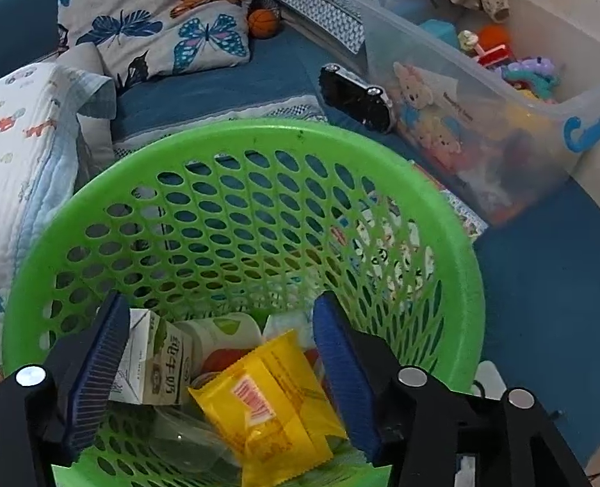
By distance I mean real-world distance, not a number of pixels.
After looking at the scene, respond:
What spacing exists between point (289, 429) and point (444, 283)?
0.13 metres

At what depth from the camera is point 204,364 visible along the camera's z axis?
0.32m

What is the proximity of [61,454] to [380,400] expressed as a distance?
0.214 feet

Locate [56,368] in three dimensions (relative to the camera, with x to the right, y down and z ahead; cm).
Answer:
(-5.4, 3.1, 7.5)

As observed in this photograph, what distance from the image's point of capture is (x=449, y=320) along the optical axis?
0.621 feet

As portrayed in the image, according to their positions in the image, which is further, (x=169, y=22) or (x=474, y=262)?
(x=169, y=22)

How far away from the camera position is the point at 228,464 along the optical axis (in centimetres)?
25.9

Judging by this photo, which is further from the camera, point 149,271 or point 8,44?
point 8,44

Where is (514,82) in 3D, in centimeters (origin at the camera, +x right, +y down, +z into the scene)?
(36.9, -24.5, 54.6)

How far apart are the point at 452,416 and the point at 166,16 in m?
1.11

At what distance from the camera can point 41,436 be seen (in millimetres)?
57

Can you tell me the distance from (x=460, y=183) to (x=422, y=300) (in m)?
0.41

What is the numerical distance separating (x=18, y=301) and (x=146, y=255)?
0.420 ft

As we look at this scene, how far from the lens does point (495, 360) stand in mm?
449

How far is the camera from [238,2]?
0.96m

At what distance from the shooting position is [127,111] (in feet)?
2.79

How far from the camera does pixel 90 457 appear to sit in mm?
154

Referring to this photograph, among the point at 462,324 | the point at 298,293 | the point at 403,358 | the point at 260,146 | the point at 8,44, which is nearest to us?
the point at 462,324

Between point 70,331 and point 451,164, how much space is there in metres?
0.56

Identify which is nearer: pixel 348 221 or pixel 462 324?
pixel 462 324

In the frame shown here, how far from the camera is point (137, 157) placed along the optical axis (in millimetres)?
263

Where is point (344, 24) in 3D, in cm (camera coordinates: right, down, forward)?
(11.5, -46.4, 75.9)

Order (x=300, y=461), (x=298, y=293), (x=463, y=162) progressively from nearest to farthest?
(x=300, y=461), (x=298, y=293), (x=463, y=162)
